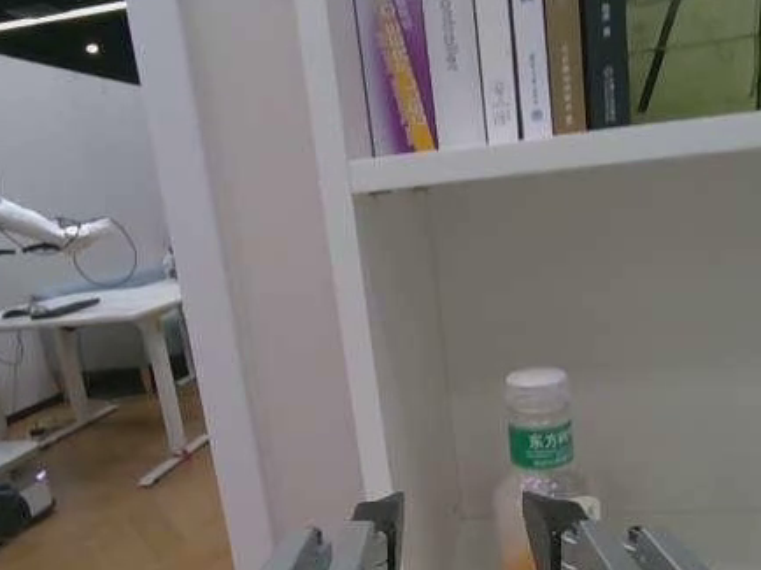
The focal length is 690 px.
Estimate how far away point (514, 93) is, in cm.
41.7
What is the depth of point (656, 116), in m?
0.465
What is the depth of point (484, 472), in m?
0.685
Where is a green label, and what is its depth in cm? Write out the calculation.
Position in the image: (535, 446)
Endpoints: (511, 449), (572, 445)
Apparent size = √((572 - 511)² + (449 - 445)²) = 61 px
True size ≈ 3.9 cm
Depth = focal length × true size / apparent size = 690 × 3.9 / 61 = 44.1 cm
